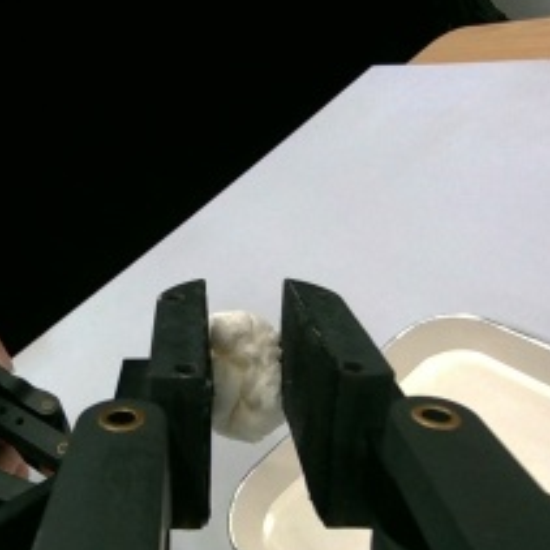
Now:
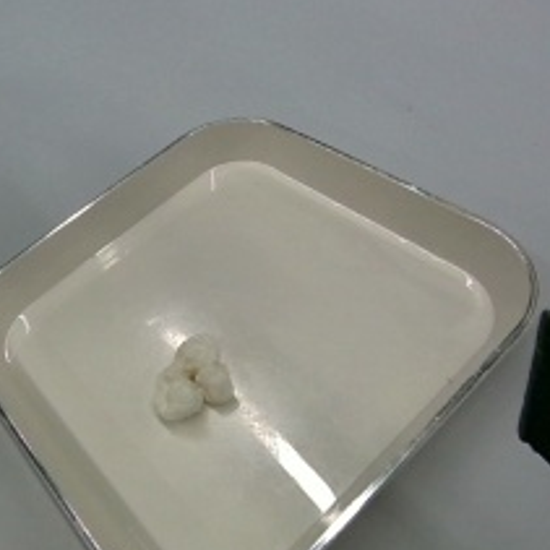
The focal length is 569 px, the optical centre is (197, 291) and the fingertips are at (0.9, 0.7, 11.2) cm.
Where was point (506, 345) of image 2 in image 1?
out of view
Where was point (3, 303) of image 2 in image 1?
[258, 497]
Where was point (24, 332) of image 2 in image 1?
[273, 520]
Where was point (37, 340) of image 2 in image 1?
[285, 526]
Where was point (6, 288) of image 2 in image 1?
[259, 485]
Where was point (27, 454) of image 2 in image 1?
out of view
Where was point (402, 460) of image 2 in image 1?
out of view
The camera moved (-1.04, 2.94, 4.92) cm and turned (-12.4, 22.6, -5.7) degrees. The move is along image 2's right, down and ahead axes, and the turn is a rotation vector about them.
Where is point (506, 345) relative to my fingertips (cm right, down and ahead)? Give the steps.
In image 1: out of view, so can't triangulate
Depth by eye: about 15.0 cm
Right of the camera = (x - centre x) * depth / focal length = (506 - 197) * 15.0 / 569 = 8.1 cm
Down from the camera = (y - centre y) * depth / focal length = (345 - 291) * 15.0 / 569 = 1.4 cm
From the fingertips = (right, down, depth) - fingertips = (8.1, 1.4, 15.0) - (0.9, 0.7, 11.2) = (7.2, 0.7, 3.8) cm
Would the fingertips close on that exact spot? no
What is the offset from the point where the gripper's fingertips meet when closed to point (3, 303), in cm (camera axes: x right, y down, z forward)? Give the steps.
In image 1: (258, 497)
Lens distortion: small
Corrected for the turn = (258, 497) rotated by (12.4, -22.6, 5.7) degrees = (16, 364)
Shift in y = 364 - 303 = 61 px
Pixels from centre = 364 - 291 = 73 px
Depth = (focal length * move down - pixels from centre * move ahead) / shift = (569 * 2.94 - 73 * 4.92) / 61 = (1672.86 - 359.16) / 61 = 1313.7 / 61 = 21.5 cm
Right of the camera = (x - centre x) * depth / focal length = (3 - 197) * 21.5 / 569 = -7.3 cm
Down from the camera = (y - centre y) * depth / focal length = (303 - 291) * 21.5 / 569 = 0.5 cm
From the fingertips = (right, down, depth) - fingertips = (-7.3, 0.5, 21.5) - (0.9, 0.7, 11.2) = (-8.2, -0.2, 10.3) cm
Would the fingertips close on that exact spot? no
